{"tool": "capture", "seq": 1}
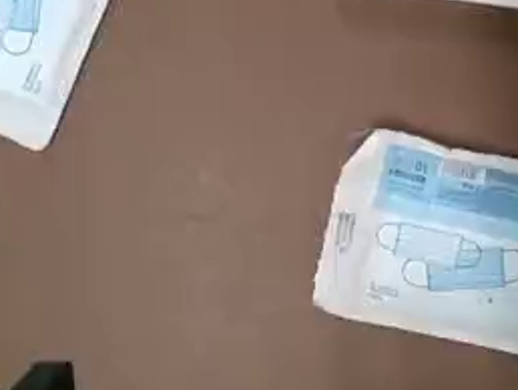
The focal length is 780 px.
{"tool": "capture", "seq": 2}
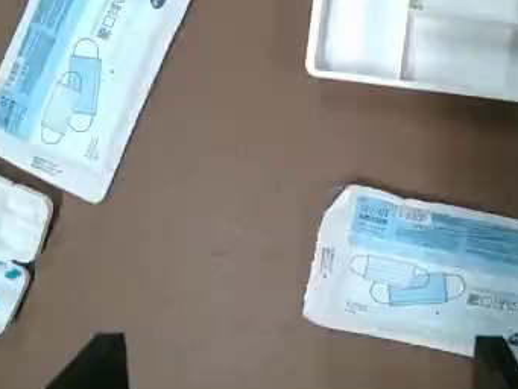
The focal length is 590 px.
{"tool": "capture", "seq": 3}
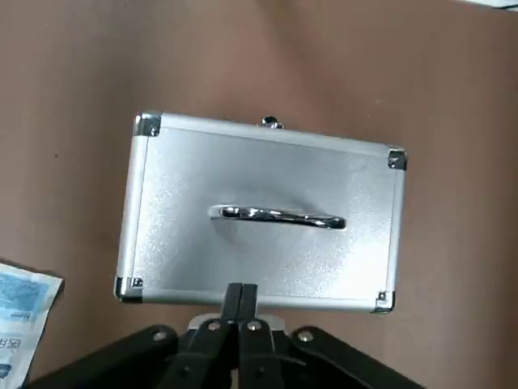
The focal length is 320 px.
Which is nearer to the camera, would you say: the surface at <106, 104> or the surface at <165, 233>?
surface at <165, 233>
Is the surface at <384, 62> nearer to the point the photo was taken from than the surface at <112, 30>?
nope
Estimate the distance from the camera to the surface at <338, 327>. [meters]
0.443
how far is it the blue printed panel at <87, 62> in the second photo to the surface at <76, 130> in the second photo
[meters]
0.067
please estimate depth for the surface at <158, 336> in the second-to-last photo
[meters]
0.629
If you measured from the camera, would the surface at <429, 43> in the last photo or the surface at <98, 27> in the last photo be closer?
surface at <98, 27> in the last photo
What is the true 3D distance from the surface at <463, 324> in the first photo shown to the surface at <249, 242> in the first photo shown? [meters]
0.170
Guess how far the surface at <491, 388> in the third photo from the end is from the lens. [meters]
0.591
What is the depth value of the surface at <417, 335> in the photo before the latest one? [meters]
0.573
